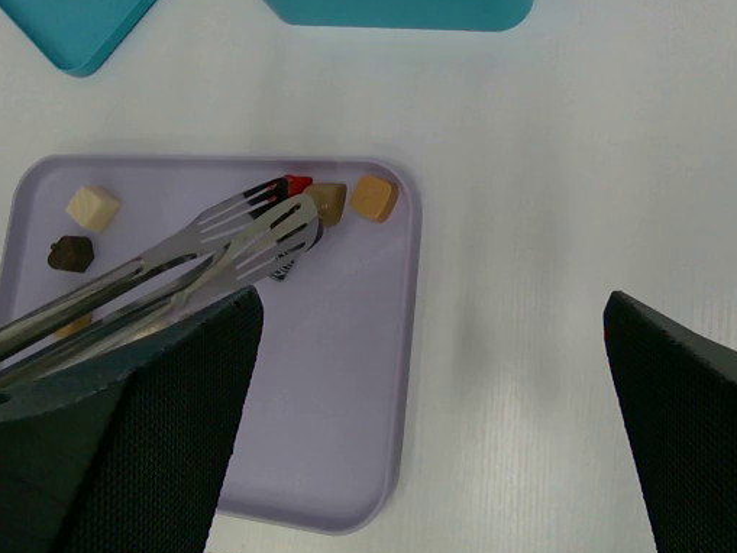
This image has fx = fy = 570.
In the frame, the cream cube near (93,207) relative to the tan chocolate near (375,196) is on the left.
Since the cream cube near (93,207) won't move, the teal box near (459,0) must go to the left in the image to meet it.
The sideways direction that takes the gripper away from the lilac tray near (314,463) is right.
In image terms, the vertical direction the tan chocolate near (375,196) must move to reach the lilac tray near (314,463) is down.
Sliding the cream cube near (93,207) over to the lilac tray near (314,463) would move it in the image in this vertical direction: down.
